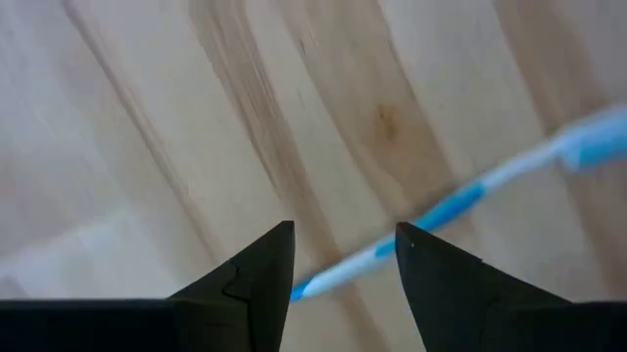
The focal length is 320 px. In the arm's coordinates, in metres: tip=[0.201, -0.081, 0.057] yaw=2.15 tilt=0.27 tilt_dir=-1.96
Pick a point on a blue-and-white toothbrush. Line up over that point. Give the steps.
Blue-and-white toothbrush: at (460, 199)
Where the gripper would land: (353, 199)
Error right in the image ≈ 0.055 m
Error up in the image ≈ 0.001 m
Image right, in the arm's axes = (cos(yaw), sin(yaw)) = (cos(2.15), sin(2.15)) = (-0.547, 0.837)
Image up, in the arm's axes = (-sin(yaw), cos(yaw)) = (-0.837, -0.547)
Move = error right * image right + error up * image up = 0.055 * (-0.547, 0.837) + 0.001 * (-0.837, -0.547) = (-0.031, 0.045) m
Target = tip + move = (0.201, -0.081) + (-0.031, 0.045) = (0.170, -0.036) m
Distance to move = sqrt((-0.031)^2 + 0.045^2) = 0.055 m
Lined up before moving (within 0.02 m)? 0.055 >= 0.02, so no
